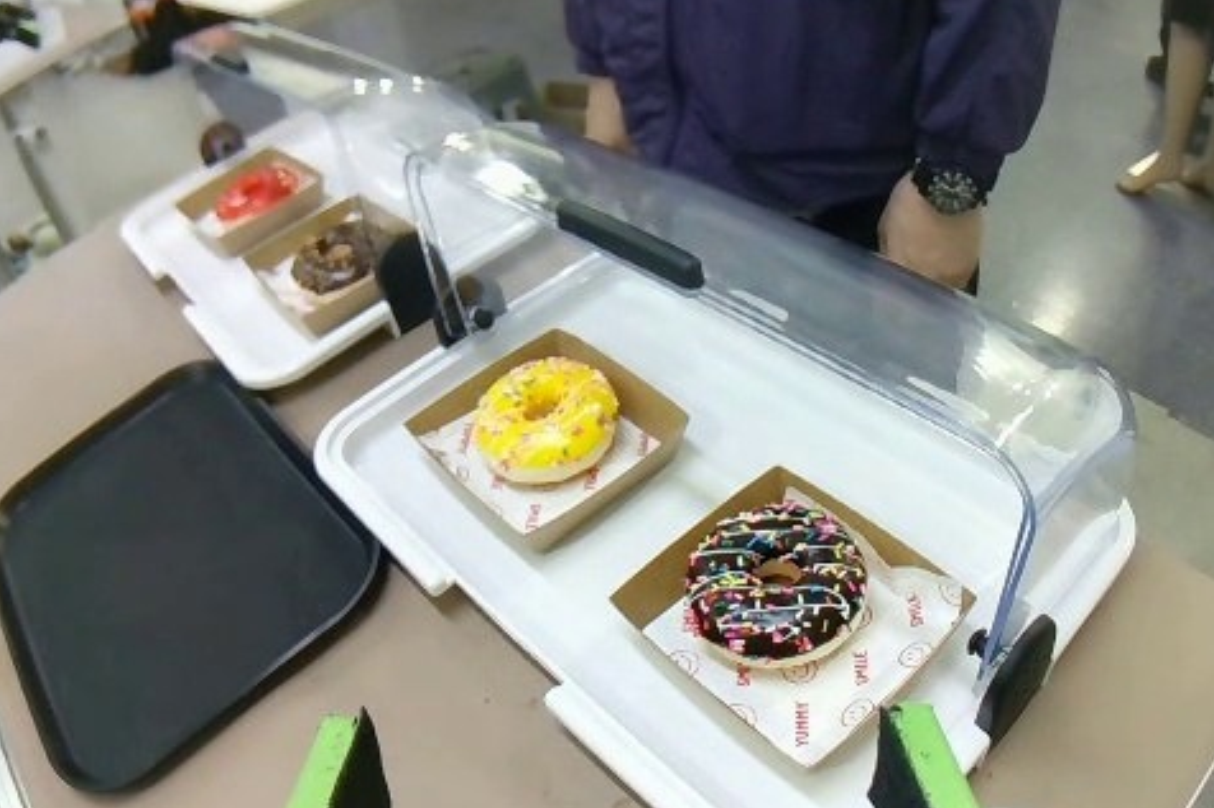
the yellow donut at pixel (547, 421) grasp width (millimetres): 89
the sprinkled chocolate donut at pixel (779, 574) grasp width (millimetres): 90
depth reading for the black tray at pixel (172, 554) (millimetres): 566
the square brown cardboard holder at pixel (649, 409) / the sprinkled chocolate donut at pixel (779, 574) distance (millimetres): 165
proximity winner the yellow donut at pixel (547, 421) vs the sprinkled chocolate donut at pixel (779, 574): sprinkled chocolate donut
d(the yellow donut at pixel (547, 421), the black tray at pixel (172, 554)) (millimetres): 284
